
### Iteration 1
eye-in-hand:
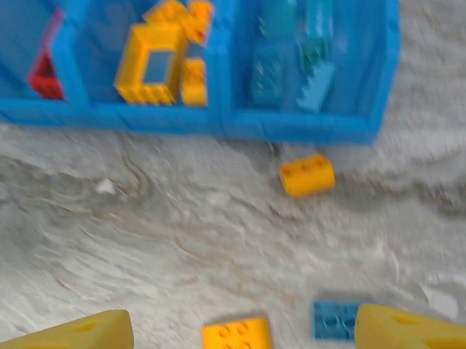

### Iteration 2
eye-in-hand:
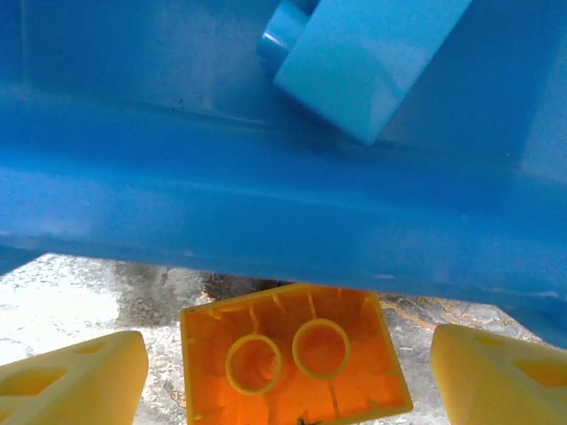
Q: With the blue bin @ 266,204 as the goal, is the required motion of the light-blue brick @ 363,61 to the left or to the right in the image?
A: left
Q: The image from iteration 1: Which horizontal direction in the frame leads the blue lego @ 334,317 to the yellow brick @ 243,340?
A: left
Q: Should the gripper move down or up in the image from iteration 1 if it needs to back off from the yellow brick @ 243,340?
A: up
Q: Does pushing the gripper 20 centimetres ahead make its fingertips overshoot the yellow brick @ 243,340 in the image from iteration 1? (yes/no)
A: yes
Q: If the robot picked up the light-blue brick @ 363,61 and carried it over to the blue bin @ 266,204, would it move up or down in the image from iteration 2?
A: down
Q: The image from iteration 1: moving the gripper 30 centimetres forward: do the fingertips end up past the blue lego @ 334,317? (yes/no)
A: yes
